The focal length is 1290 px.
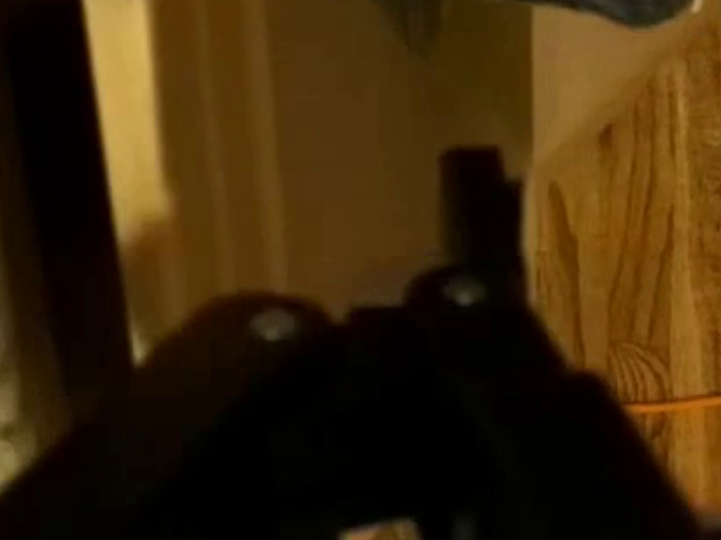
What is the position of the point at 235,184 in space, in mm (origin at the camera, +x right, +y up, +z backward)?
(-18, 13, -192)

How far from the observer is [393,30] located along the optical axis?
0.728 ft

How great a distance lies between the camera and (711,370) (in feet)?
3.83

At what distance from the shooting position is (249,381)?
113 millimetres

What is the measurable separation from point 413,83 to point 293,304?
4.56 inches

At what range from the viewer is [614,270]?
117.3cm

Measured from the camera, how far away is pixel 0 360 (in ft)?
0.55

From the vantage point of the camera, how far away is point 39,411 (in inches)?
7.21

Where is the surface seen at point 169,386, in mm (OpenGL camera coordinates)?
(-16, -10, -112)

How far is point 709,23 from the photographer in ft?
3.40

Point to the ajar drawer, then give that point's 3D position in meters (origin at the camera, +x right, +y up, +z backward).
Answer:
(346, 102), at (-0.002, 0.028, -0.214)

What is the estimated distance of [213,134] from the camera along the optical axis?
18.6 centimetres

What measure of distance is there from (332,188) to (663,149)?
3.053 ft

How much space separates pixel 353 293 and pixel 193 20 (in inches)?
2.54

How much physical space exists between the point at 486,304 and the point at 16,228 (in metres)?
0.08
